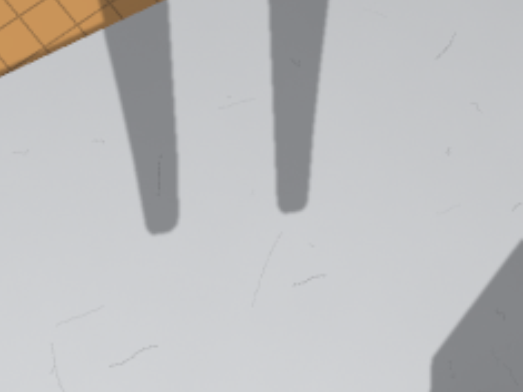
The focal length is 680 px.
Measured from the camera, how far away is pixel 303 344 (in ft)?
0.495

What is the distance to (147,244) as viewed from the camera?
151 millimetres

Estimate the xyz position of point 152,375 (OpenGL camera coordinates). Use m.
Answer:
(-0.024, -0.039, -0.144)

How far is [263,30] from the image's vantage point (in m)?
0.168

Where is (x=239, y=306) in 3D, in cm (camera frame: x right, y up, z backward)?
(-0.5, -2.5, -15.1)

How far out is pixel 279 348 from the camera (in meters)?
0.150

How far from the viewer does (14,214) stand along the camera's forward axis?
14.8 centimetres

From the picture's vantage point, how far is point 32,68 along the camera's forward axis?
0.515 ft

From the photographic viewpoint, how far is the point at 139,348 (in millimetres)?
145

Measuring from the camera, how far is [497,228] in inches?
6.49

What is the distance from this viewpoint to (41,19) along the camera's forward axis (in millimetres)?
162

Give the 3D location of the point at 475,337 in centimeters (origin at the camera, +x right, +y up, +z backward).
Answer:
(5.0, -3.3, -15.7)
